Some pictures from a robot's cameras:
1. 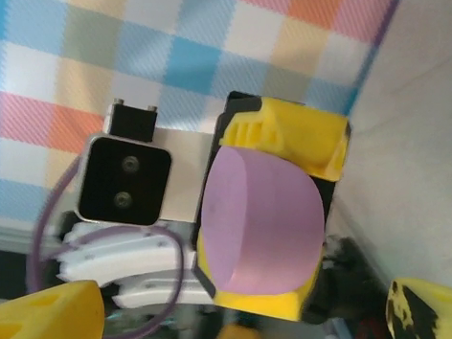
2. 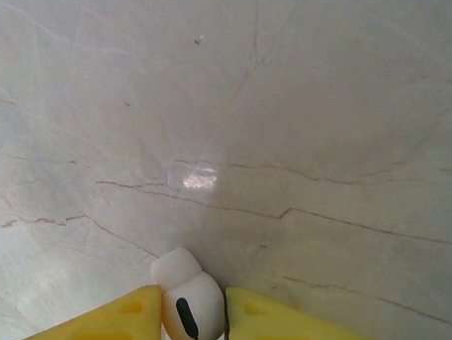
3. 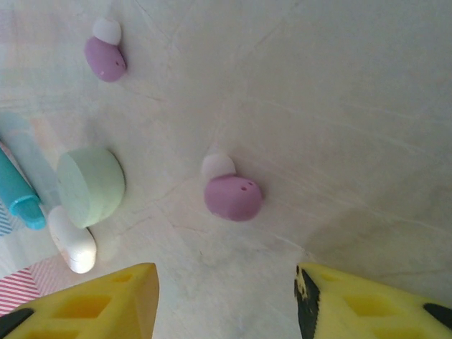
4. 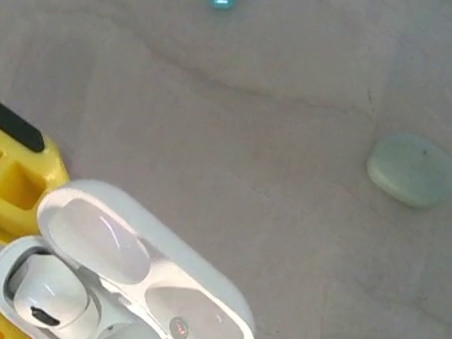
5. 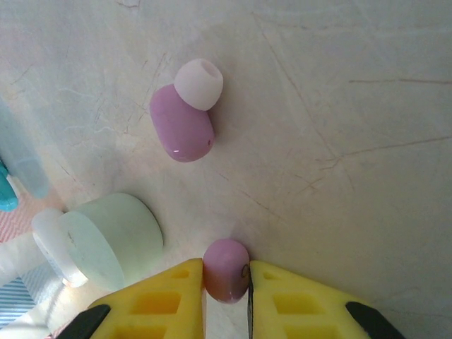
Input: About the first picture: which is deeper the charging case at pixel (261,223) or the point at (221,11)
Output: It would be the point at (221,11).
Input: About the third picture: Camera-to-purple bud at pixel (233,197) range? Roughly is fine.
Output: About 10 cm from the camera.
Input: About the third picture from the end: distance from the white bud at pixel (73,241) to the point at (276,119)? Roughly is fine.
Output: 21 cm or so.
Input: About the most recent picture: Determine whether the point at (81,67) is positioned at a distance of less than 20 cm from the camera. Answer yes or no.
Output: Yes
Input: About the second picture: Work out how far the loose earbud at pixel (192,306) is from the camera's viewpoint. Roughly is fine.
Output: Estimated at 8 cm.
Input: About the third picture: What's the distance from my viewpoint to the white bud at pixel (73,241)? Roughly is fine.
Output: Maybe 23 cm.
